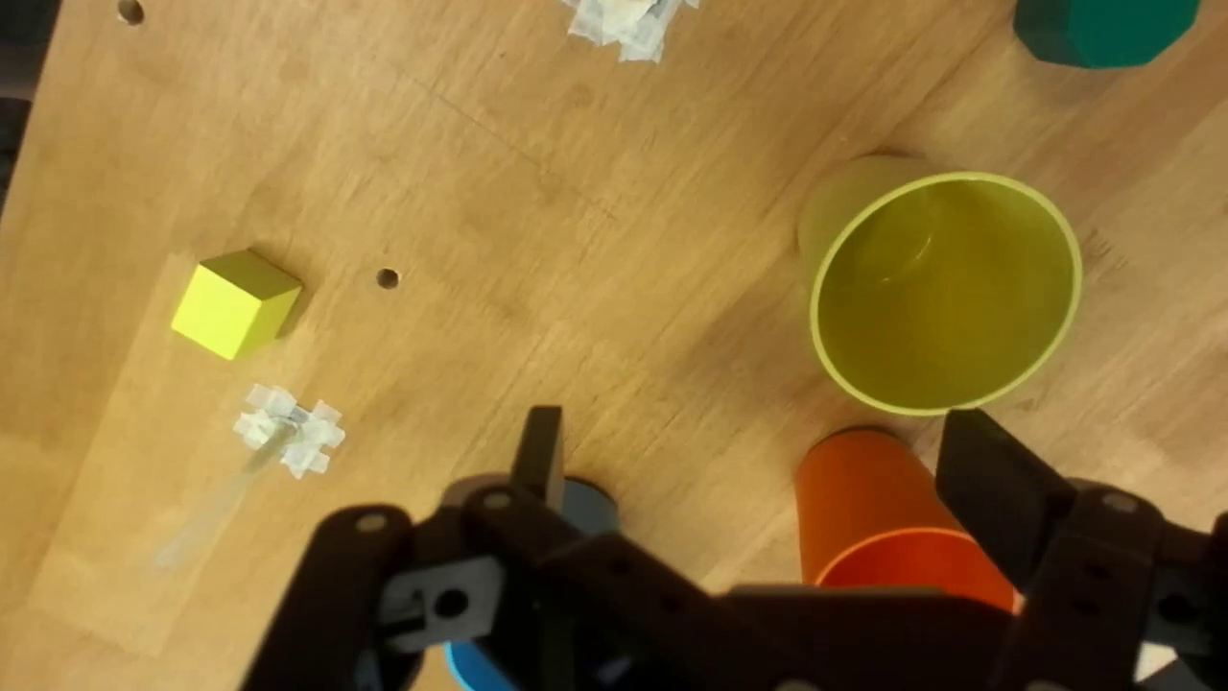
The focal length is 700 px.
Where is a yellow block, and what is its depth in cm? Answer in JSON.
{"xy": [241, 296], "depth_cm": 28.1}
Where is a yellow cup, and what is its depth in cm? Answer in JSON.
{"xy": [940, 248], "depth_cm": 27.4}
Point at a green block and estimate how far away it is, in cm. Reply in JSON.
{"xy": [1098, 35], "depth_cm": 21.7}
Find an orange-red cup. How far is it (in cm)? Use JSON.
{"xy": [863, 490], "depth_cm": 27.6}
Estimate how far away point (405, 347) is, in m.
0.321
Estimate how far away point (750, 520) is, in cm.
35.2
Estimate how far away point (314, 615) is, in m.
0.088
